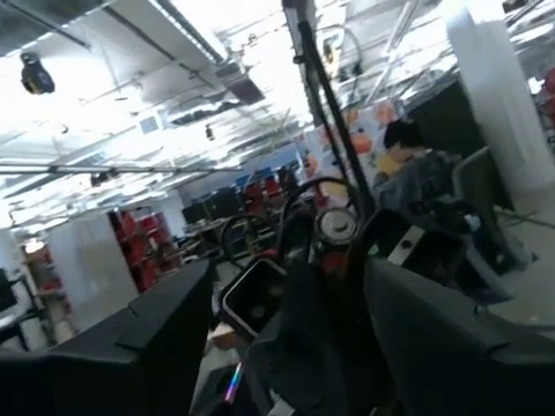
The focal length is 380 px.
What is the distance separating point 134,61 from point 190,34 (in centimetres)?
91.2

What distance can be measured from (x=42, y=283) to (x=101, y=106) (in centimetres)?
231.5

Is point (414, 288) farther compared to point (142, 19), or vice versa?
point (142, 19)

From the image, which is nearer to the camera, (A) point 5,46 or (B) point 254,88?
(A) point 5,46

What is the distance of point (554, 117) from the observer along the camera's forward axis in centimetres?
487.9

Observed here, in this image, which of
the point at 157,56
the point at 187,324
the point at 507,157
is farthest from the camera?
the point at 507,157

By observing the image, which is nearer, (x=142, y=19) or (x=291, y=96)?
(x=142, y=19)

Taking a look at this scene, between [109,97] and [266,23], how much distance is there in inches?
76.92

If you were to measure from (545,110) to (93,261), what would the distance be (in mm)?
5874

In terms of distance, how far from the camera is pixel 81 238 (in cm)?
421.2

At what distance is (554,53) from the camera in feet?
15.647

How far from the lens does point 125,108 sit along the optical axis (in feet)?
15.069

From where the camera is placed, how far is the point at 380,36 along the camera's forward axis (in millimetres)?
4888

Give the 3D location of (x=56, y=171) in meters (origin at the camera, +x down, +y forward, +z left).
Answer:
(-0.480, 4.772, 2.915)

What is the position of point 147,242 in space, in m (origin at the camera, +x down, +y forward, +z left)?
(0.437, 4.725, 1.672)

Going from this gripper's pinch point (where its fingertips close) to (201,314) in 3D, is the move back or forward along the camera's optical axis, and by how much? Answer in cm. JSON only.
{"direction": "back", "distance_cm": 2.0}

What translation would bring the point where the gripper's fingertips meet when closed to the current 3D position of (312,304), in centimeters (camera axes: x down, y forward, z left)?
(1.9, 4.1, -0.9)

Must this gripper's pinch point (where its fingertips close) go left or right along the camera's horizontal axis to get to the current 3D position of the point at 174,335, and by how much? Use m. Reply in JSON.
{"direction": "left", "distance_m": 0.025}

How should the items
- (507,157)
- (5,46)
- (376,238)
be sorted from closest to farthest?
(376,238) < (5,46) < (507,157)

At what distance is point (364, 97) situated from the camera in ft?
16.893

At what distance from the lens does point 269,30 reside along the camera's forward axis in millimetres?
3913

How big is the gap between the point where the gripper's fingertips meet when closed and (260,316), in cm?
13.3

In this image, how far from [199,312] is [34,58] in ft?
13.217

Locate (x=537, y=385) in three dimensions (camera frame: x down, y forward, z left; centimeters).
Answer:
(2.4, 5.1, -3.5)

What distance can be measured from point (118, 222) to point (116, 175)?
44.75 inches

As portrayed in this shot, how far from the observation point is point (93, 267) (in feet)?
13.823

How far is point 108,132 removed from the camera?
504.1 cm
